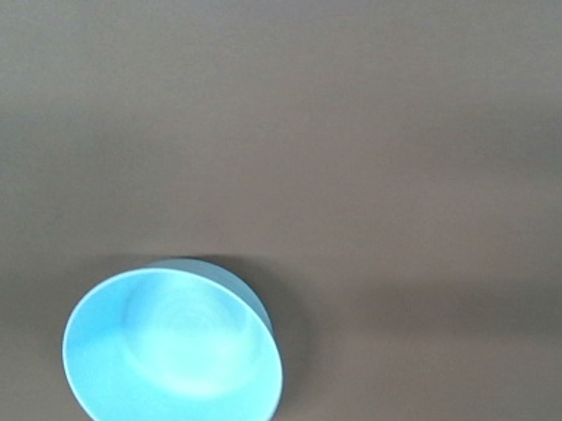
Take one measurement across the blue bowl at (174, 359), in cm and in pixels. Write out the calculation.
True size ≈ 11.6 cm
Edges: (67, 378), (278, 348)
Size in pixels = √((278 - 67)² + (378 - 348)²) = 213 px
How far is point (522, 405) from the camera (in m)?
0.347
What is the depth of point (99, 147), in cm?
29.9
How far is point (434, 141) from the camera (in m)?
0.289
